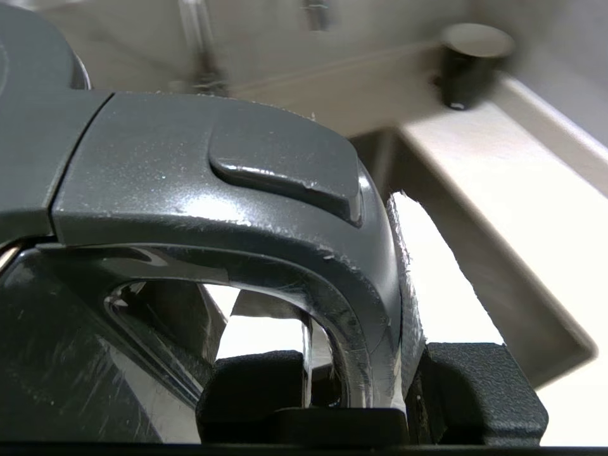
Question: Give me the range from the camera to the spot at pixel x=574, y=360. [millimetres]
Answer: Its depth is about 405 millimetres.

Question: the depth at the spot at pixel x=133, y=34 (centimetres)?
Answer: I'd say 49.5 centimetres.

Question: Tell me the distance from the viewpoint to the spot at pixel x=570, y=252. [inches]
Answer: Looks like 18.8 inches.

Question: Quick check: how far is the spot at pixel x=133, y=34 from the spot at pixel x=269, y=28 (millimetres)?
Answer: Just about 174 millimetres.

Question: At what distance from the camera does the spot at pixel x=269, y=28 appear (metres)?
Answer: I'd estimate 0.561 metres.

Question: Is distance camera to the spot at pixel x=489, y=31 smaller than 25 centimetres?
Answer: no

